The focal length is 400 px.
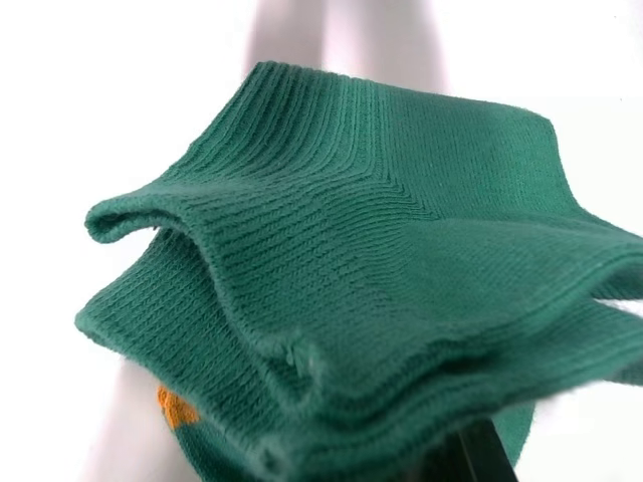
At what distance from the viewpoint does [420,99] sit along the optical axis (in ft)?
0.41

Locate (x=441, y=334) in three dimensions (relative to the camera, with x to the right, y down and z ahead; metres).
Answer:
(0.022, 0.018, 0.074)

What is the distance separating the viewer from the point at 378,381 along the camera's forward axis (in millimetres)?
67

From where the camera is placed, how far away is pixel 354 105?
11.7 cm

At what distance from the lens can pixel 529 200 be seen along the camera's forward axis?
4.86 inches

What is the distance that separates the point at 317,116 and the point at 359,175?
0.02 m

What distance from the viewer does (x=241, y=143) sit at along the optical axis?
0.337 feet

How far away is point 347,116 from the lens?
0.377ft

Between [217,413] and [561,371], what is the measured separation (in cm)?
6.4

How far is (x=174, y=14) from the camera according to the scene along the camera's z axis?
0.17m

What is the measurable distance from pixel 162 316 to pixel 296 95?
7.1 centimetres

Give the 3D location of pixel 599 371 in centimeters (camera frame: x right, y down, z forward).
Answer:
(5.3, 2.5, 7.4)

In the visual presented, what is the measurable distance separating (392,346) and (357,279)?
15mm

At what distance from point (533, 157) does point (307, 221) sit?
89 mm

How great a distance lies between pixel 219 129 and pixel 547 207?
10.2 cm

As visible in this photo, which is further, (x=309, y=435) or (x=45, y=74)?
(x=45, y=74)

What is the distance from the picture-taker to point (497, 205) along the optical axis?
0.391 ft

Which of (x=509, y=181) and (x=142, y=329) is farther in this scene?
(x=509, y=181)

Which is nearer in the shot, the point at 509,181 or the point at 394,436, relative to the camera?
the point at 394,436

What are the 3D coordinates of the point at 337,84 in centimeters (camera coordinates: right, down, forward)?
(0.5, -4.6, 11.8)

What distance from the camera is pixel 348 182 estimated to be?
100mm
